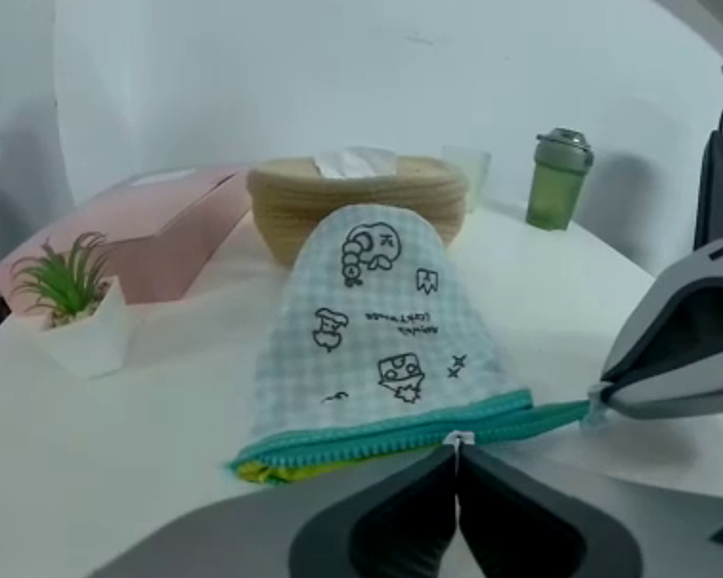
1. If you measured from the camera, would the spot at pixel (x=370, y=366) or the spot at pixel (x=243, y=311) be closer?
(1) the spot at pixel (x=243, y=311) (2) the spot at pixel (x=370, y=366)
2
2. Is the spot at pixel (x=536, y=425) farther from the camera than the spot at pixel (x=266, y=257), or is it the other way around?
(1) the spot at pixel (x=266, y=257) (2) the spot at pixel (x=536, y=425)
1
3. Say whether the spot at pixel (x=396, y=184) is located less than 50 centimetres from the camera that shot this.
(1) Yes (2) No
1
